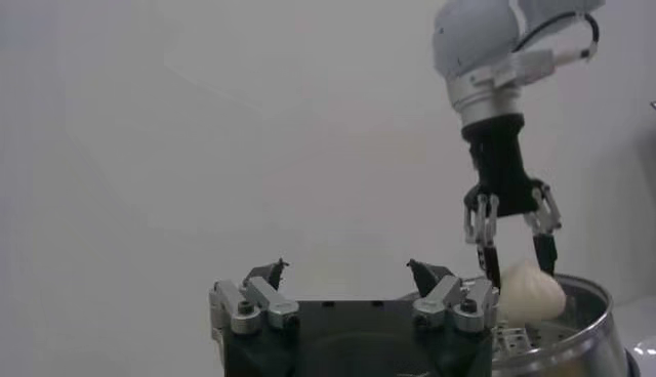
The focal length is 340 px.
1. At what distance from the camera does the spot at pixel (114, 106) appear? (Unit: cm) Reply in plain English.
From where the picture was taken, the spot at pixel (114, 106) is about 62.3 centimeters away.
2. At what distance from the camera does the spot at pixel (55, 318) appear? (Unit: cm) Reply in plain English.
From where the picture was taken, the spot at pixel (55, 318) is about 59.7 centimeters away.
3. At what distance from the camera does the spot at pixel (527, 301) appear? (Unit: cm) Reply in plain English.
From where the picture was taken, the spot at pixel (527, 301) is about 33.2 centimeters away.
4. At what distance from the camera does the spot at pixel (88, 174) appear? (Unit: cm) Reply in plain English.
From where the picture was taken, the spot at pixel (88, 174) is about 61.2 centimeters away.
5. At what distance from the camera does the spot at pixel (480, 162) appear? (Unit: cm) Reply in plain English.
From where the picture was taken, the spot at pixel (480, 162) is about 35.6 centimeters away.
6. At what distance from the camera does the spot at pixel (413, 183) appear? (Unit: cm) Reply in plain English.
From where the picture was taken, the spot at pixel (413, 183) is about 74.2 centimeters away.
